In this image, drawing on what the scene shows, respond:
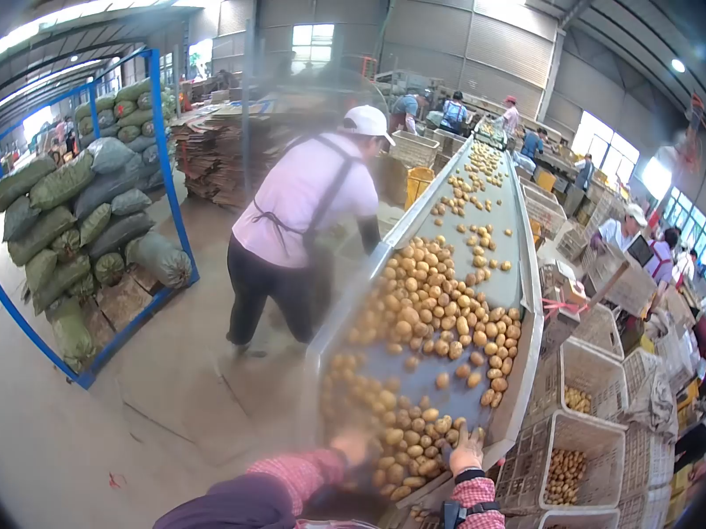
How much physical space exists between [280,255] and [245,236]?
0.540ft

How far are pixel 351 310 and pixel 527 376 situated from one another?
0.555 metres

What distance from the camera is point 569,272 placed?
775 mm

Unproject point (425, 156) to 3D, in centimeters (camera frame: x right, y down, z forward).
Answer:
(83.7, -125.1, 289.2)

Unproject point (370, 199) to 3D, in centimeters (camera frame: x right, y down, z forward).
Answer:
(7.1, -25.8, 106.3)

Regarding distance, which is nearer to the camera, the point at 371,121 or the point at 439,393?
the point at 439,393

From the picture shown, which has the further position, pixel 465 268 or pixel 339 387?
pixel 465 268

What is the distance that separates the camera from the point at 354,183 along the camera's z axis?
1003 millimetres

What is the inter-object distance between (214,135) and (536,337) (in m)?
2.580

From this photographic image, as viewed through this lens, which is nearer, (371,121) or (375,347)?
(375,347)

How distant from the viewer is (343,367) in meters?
0.701

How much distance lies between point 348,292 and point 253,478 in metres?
0.575

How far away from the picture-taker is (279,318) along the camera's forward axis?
1792 millimetres

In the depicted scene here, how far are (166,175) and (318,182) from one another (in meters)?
1.091

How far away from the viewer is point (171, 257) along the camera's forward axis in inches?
61.41

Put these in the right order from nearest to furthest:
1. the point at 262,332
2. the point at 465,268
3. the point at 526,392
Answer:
the point at 526,392 → the point at 465,268 → the point at 262,332

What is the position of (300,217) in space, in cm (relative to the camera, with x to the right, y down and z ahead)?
(-18.5, -16.8, 95.4)

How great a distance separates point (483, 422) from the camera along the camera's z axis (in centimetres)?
61.4

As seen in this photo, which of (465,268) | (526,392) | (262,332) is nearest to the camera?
(526,392)

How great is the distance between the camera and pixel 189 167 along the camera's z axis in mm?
2298

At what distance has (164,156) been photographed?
123.1 cm

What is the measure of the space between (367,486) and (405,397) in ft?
0.866

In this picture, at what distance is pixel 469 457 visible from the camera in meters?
0.446
